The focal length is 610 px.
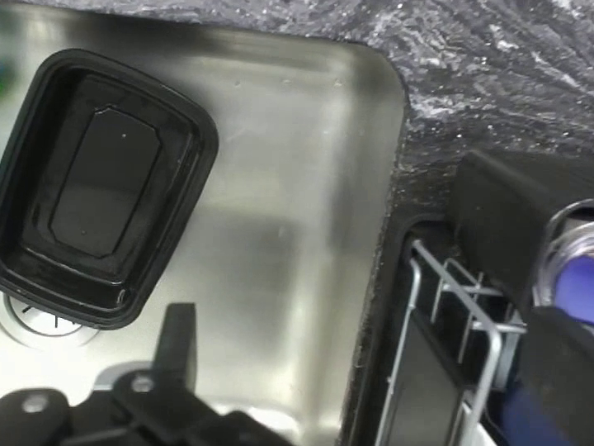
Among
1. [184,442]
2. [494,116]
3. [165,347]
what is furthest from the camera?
[494,116]

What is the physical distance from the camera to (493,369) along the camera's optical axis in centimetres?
28.2

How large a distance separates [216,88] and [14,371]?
0.355 meters

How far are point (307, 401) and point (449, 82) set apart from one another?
0.355 meters

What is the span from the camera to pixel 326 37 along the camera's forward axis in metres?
0.372

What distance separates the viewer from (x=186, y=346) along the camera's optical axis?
0.424 ft

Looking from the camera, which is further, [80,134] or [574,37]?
[80,134]

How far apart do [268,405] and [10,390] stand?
10.58 inches

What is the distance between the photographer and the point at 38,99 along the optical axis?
0.468 meters

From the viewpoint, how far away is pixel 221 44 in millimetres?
504

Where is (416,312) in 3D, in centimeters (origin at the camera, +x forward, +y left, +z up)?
(34.9, -6.7, -5.1)

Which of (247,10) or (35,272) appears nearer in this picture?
(247,10)

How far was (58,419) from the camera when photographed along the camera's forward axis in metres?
0.099

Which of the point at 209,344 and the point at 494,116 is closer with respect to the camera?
the point at 494,116

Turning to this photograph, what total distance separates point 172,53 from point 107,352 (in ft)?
1.000

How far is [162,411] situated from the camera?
104 mm

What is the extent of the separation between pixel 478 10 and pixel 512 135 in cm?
8.1

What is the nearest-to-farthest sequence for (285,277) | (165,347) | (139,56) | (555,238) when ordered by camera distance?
(165,347)
(555,238)
(139,56)
(285,277)

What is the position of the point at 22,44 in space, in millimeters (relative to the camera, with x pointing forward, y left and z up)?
(482, 222, 145)

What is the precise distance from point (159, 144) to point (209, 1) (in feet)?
0.648

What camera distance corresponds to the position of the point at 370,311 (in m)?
0.401

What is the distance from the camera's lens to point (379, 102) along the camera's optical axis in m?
0.463

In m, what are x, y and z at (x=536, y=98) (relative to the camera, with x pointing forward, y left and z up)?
(0.398, -0.150, 0.078)
